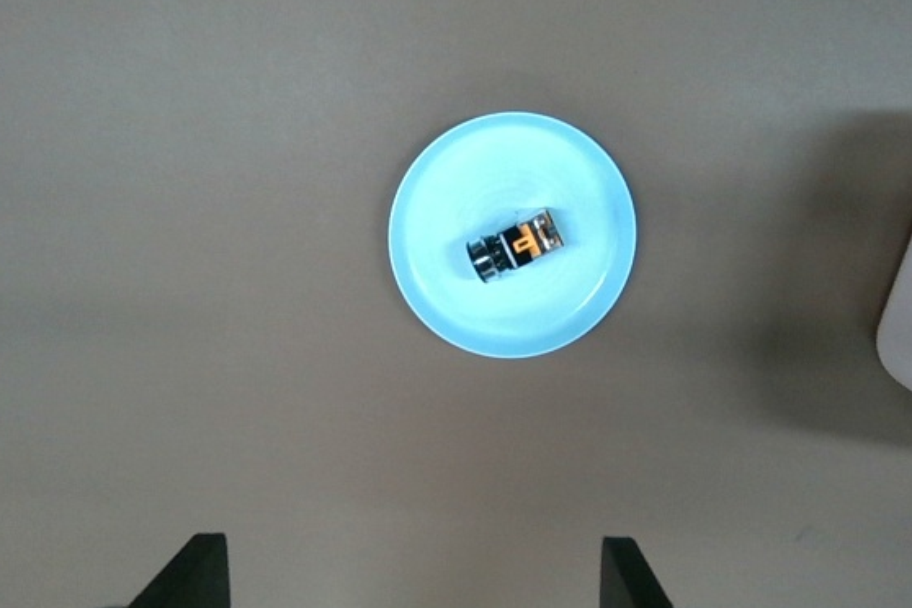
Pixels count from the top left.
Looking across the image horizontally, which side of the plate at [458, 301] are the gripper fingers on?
left
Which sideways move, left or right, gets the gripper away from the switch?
left
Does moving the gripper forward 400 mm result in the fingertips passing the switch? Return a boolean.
true
